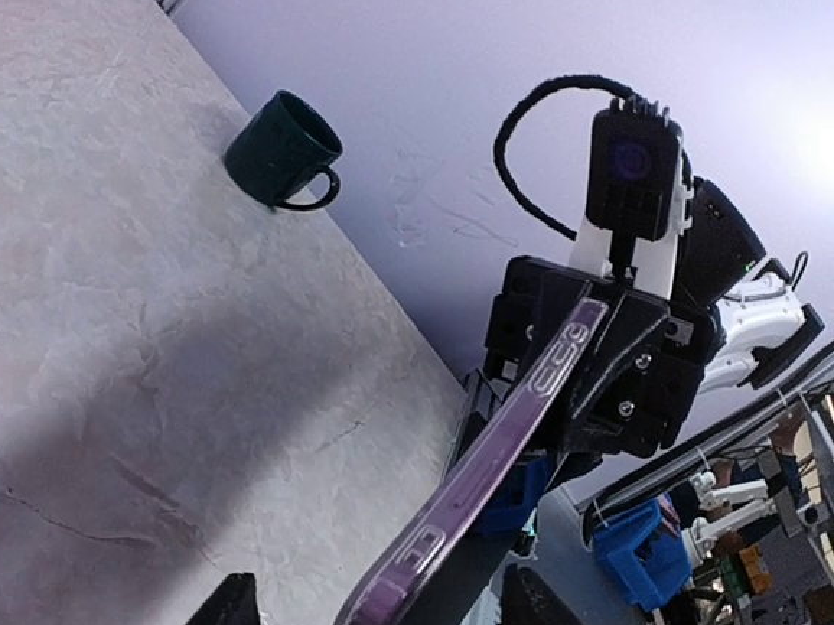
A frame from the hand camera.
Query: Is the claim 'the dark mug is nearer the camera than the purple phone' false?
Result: yes
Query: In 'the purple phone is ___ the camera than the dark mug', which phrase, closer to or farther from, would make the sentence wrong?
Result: farther from
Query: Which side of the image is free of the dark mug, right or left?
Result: right
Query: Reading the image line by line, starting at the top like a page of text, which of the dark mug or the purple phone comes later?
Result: the purple phone
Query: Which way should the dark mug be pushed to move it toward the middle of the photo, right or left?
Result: right
